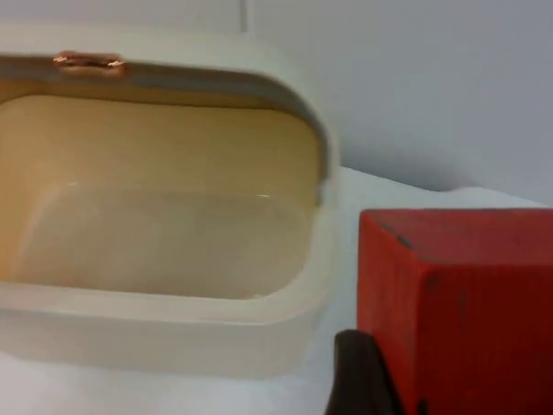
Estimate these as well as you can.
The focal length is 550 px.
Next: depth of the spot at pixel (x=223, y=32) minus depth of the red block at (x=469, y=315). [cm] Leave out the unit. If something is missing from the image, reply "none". 54.9
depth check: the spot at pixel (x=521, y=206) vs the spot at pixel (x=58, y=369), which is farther spot at pixel (x=521, y=206)
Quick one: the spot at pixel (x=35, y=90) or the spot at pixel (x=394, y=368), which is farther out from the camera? spot at pixel (x=35, y=90)
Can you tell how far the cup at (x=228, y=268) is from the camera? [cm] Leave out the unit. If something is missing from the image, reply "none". none
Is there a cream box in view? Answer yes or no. Yes
